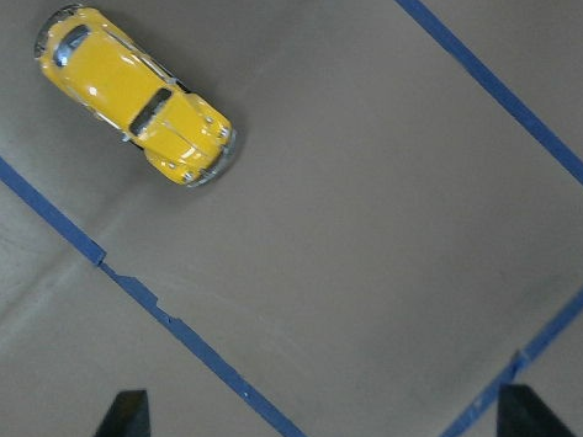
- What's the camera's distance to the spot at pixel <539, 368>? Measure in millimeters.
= 366
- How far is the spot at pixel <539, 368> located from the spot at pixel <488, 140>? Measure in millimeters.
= 146
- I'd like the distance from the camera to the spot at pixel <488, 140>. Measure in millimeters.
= 352
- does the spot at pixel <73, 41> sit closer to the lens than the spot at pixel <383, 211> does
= yes
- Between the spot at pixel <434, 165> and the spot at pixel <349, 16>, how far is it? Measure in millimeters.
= 104
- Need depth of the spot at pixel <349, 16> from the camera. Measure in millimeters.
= 342
